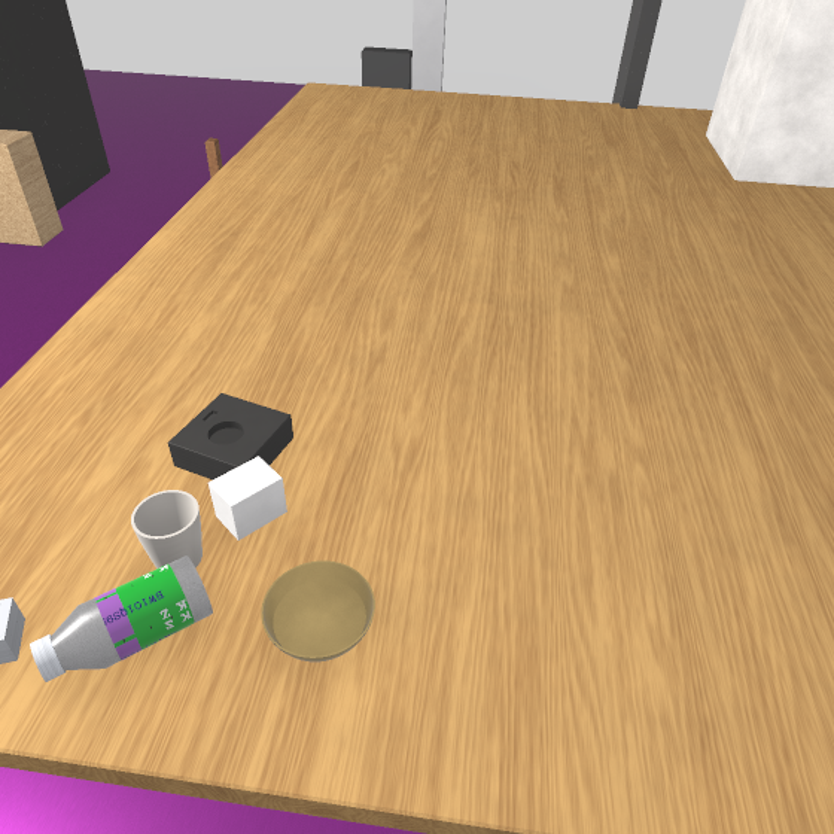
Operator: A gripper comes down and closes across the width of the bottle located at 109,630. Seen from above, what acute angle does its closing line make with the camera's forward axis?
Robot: 35°
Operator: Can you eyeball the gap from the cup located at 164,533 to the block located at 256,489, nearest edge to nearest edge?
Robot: 0.023m
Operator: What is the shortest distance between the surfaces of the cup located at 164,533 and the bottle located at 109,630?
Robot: 0.007m
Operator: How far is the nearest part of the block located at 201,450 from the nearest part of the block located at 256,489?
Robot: 0.008m
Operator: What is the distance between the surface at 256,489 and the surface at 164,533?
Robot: 0.088m
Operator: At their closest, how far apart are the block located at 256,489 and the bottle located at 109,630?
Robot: 0.053m
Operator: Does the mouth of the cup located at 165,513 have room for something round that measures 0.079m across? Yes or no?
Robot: no
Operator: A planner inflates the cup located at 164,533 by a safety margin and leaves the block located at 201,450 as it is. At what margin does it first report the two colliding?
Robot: 0.066m
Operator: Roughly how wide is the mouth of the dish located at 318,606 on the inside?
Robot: 0.085m
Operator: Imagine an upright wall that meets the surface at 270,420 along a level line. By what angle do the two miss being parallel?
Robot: 90°
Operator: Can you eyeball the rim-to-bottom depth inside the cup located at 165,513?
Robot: 0.051m
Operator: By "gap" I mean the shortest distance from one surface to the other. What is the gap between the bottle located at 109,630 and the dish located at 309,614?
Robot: 0.037m
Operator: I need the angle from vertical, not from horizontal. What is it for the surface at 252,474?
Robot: 90°
